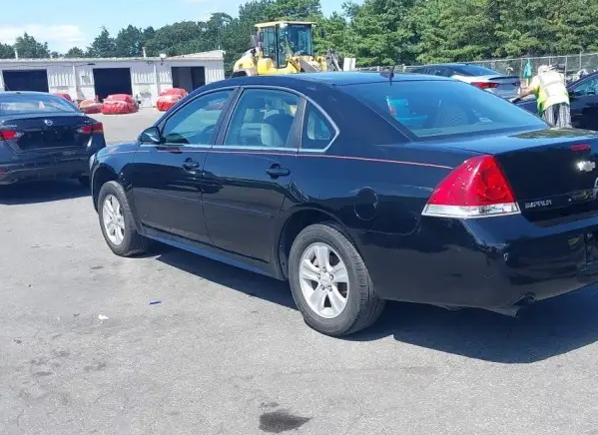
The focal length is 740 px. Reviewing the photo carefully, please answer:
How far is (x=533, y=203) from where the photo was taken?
13.6 ft

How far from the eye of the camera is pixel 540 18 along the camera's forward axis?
46.6m

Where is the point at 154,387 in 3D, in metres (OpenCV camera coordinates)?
(-0.84, 0.99, 4.31)

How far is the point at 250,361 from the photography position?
461cm

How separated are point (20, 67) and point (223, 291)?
5744cm

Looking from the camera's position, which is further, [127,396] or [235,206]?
[235,206]

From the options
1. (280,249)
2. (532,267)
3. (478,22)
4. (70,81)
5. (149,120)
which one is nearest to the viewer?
(532,267)

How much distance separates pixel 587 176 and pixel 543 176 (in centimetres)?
38

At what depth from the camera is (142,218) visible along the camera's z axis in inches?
266

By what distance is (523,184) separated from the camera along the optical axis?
4.13m

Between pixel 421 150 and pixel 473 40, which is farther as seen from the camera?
pixel 473 40

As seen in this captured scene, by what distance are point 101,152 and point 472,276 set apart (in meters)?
4.63

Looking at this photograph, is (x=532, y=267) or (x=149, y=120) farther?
(x=149, y=120)

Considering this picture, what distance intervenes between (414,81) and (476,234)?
1858mm

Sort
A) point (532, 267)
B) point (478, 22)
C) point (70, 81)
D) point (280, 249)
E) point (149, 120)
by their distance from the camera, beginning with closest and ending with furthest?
point (532, 267) → point (280, 249) → point (149, 120) → point (478, 22) → point (70, 81)

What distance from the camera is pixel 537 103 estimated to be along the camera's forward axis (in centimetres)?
1142

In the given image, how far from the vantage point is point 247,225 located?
5386 millimetres

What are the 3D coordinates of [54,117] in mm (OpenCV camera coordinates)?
(-3486, -1432, 10631)

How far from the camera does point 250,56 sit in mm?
25293

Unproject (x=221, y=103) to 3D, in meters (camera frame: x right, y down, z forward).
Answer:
(-0.63, -0.93, 5.99)

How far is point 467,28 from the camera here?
50944 millimetres

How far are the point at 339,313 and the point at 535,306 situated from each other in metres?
1.51

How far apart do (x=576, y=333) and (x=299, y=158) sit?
2.16 m
